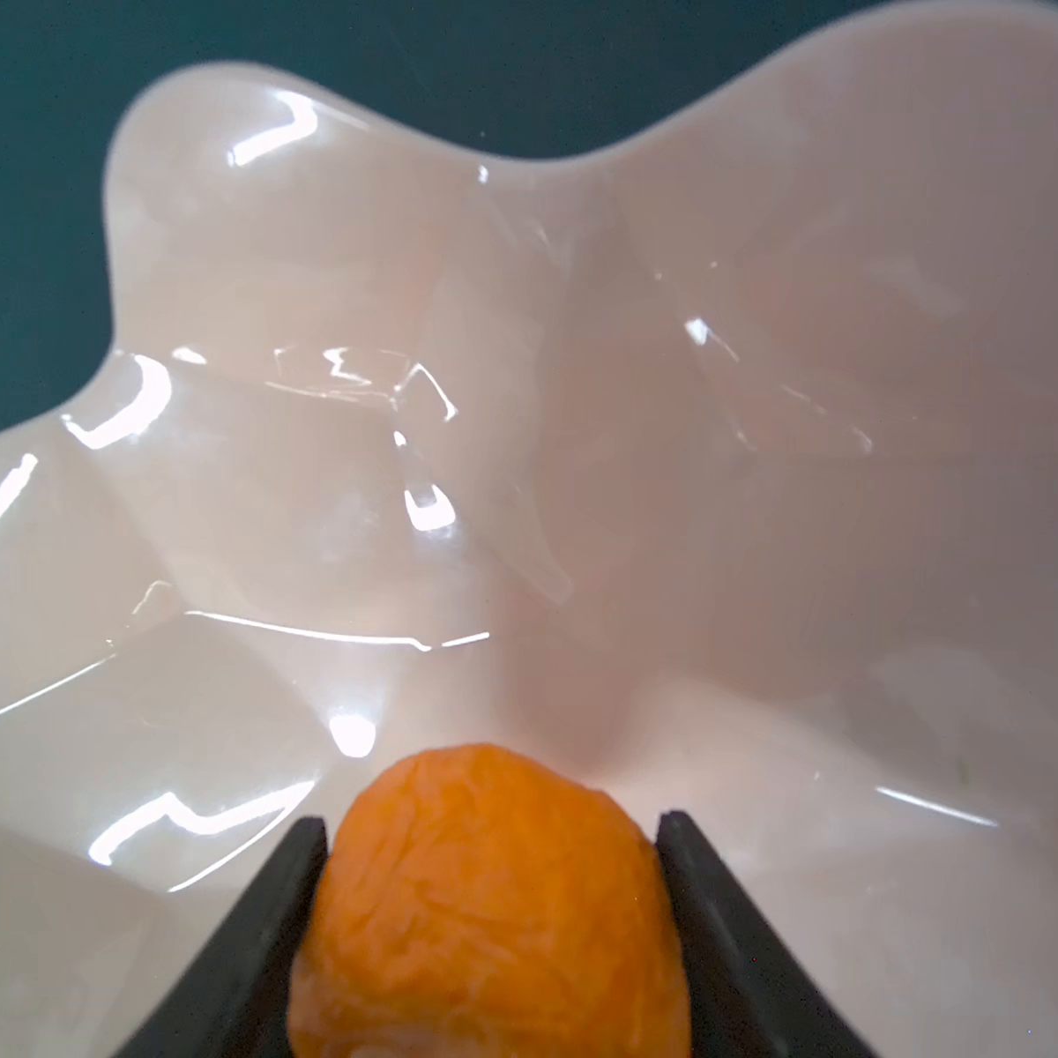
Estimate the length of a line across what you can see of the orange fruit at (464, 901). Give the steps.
Real span ≈ 4.4 cm
Endpoints: (316, 901), (669, 901)
Apparent span = 669 − 316 = 353 px
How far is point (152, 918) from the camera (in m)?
0.139
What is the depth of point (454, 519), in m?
0.134
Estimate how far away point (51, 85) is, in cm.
18.0
